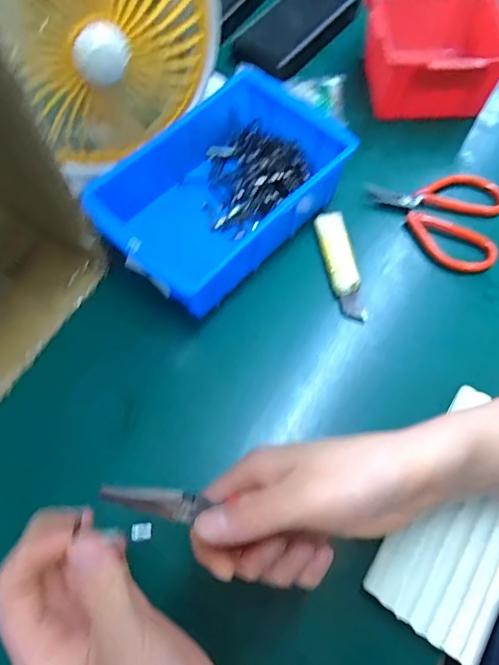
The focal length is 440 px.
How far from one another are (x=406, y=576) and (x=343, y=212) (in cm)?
30.0

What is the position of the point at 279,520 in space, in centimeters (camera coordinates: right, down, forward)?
(1.4, 9.1, 21.3)

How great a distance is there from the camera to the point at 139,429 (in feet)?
1.16

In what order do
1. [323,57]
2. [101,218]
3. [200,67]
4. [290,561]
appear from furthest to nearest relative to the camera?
[323,57]
[200,67]
[101,218]
[290,561]

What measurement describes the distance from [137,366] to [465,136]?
0.41m

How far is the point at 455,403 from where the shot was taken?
13.25 inches

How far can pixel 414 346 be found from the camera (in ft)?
1.22

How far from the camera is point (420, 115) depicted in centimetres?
45.8

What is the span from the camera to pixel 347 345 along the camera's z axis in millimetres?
366

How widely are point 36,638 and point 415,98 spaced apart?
51.0cm

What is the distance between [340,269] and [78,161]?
0.25 metres

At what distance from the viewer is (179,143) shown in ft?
1.35

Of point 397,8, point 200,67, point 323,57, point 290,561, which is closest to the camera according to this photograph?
point 290,561

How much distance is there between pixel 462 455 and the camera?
23.6cm

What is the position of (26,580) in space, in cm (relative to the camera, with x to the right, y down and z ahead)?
(-9.9, 11.0, 19.6)

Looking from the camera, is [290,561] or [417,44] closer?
[290,561]

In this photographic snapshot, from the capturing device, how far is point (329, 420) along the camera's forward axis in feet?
1.15

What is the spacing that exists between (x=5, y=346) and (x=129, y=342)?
0.10m

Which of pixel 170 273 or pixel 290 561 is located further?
pixel 170 273

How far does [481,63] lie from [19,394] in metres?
0.49

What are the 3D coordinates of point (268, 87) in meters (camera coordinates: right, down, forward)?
(0.017, -0.220, 0.396)

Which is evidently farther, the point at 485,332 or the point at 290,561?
the point at 485,332

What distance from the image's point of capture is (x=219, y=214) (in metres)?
0.41
